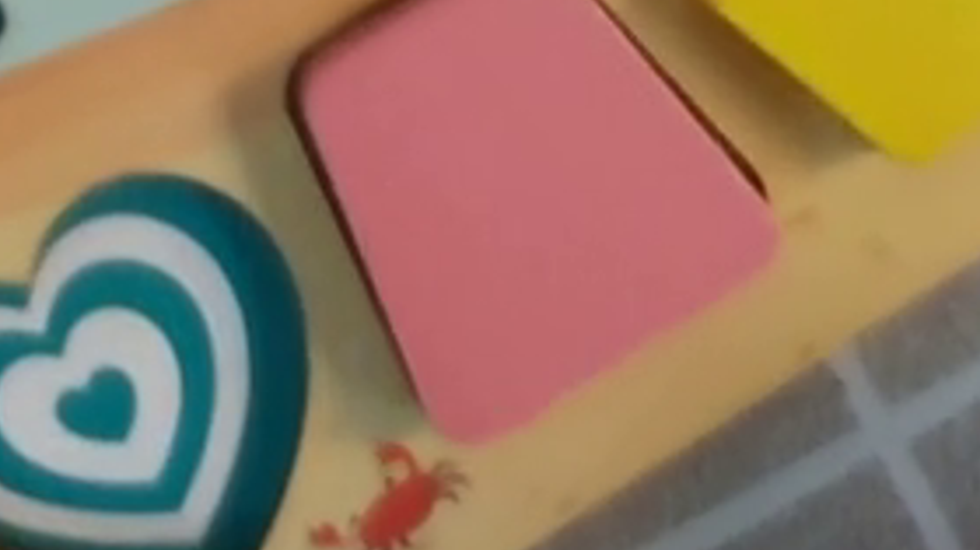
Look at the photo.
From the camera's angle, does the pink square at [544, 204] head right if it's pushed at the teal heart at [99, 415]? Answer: no
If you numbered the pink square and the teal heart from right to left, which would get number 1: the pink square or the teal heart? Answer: the pink square
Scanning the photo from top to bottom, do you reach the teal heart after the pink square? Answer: yes
